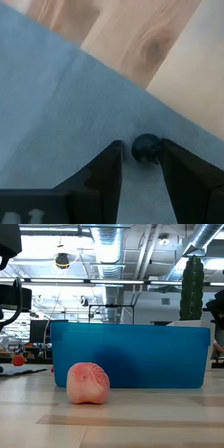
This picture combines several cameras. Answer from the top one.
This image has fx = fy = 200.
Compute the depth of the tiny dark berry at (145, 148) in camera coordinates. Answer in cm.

About 9.7 centimeters

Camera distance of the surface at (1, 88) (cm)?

About 10.6 centimeters

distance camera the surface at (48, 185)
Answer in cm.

About 10.4 centimeters

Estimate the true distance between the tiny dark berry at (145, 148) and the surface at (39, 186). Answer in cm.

About 5.8 centimeters

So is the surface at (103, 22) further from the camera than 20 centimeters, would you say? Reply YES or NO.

NO

